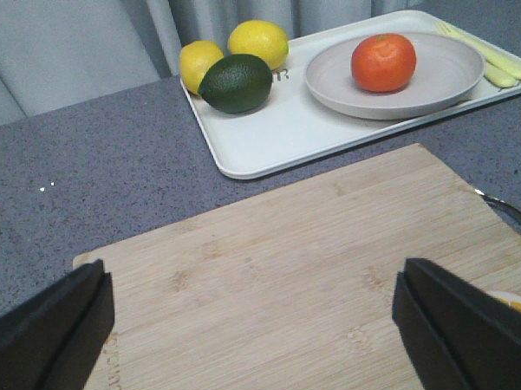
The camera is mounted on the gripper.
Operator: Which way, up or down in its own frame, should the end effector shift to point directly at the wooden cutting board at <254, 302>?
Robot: down
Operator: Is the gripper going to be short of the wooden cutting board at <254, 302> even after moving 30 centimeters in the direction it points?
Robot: no
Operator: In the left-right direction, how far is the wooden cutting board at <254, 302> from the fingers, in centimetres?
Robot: right by 0.4 centimeters
